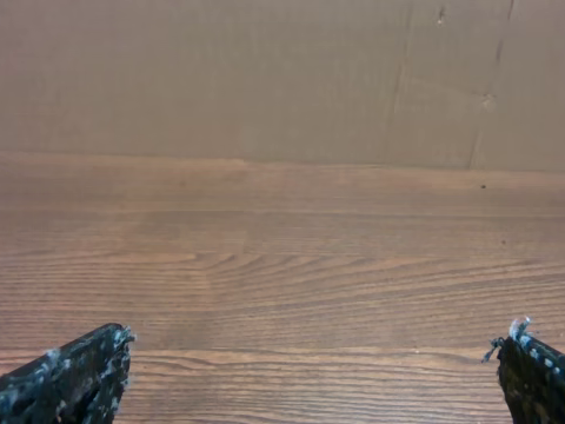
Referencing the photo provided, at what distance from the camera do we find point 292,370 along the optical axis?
284 mm

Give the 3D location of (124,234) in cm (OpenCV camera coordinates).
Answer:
(-17.1, 2.5, 43.6)

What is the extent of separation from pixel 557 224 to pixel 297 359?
1.317 ft

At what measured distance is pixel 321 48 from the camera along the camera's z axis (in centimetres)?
54.2

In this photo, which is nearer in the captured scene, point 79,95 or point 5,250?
point 5,250

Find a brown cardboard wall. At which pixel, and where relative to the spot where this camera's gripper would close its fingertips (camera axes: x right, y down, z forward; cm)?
[297,71], offset (1.4, -23.9, 46.4)

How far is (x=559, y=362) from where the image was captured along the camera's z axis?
0.070 metres

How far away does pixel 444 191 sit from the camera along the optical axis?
54.1 cm

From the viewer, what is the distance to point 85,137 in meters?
0.620

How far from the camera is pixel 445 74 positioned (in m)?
0.552

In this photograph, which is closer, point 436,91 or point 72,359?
point 72,359

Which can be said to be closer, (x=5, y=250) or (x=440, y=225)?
(x=5, y=250)

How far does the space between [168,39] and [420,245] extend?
436mm

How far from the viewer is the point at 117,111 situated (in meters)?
0.598

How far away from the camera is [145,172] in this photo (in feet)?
1.889

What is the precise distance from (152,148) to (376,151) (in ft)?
1.169

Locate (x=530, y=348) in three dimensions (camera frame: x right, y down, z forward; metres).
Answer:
(0.054, 0.030, 0.078)

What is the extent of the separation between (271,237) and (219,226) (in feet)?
0.209
